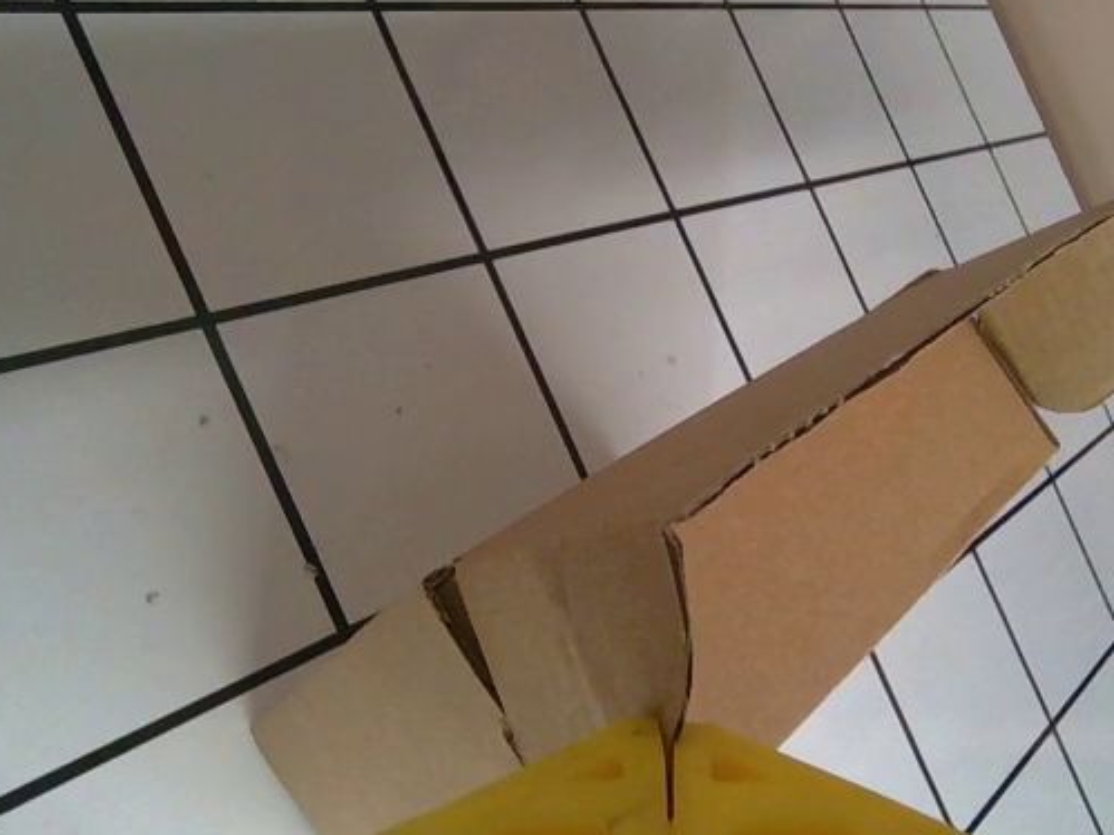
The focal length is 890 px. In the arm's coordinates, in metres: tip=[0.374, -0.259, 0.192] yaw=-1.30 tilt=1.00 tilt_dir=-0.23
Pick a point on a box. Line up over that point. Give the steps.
Box: pixel (829, 510)
Where the gripper would land: (238, 780)
Offset right in the image ≈ 0.057 m
Offset up in the image ≈ 0.044 m
Image right, in the arm's axes = (cos(yaw), sin(yaw)) = (cos(-1.30), sin(-1.30)) = (0.267, -0.964)
Image up, in the arm's axes = (-sin(yaw), cos(yaw)) = (0.964, 0.267)
Move = offset right × image right + offset up × image up = 0.057 × (0.267, -0.964) + 0.044 × (0.964, 0.267) = (0.058, -0.043) m
Target = tip + move = (0.374, -0.259) + (0.058, -0.043) = (0.432, -0.302) m
Length of the move = √(0.058² + (-0.043)²) = 0.072 m
Already lined up (within 0.02 m)? 0.072 ≥ 0.02, so no
